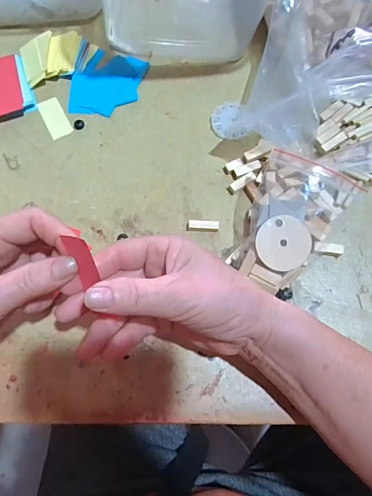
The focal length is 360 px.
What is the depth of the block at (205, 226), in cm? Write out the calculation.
Edges: (186, 225), (219, 226)
Actual size ≈ 2.9 cm
Size in the image = √((219 − 186)² + (226 − 225)²) = 33 px
Depth = focal length × actual size ÷ size in the image = 360 × 2.9 ÷ 33 = 31.6 cm
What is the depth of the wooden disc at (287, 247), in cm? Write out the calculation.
Edges: (283, 215), (283, 272)
Actual size ≈ 4.4 cm
Size in the image = 272 − 215 = 57 px
Depth = focal length × actual size ÷ size in the image = 360 × 4.4 ÷ 57 = 27.8 cm
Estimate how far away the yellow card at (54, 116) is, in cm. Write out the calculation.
Edges: (45, 100), (64, 136)
Actual size ≈ 4.0 cm
Size in the image = √((64 − 45)² + (136 − 100)²) = 41 px
Depth = focal length × actual size ÷ size in the image = 360 × 4.0 ÷ 41 = 35.1 cm
